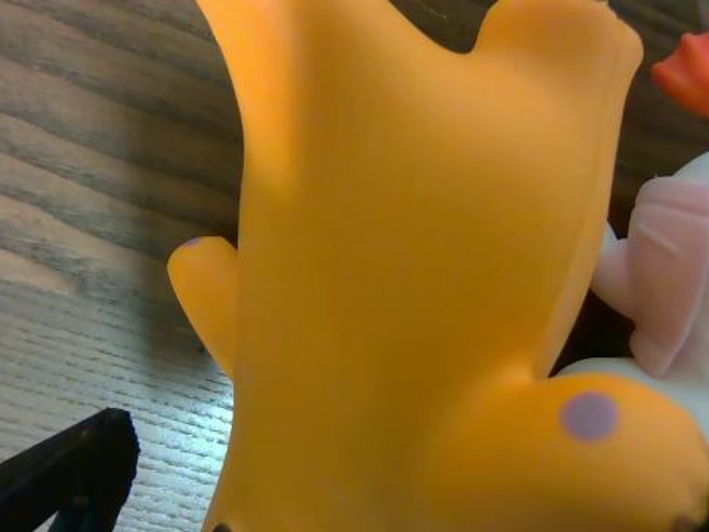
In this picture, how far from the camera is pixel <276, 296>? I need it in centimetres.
8.2
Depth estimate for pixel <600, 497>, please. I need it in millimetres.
60
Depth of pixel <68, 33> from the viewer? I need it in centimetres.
11.1
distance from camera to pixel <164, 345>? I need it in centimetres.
12.6
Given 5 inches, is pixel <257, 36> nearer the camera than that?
yes
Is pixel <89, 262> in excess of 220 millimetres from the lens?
no
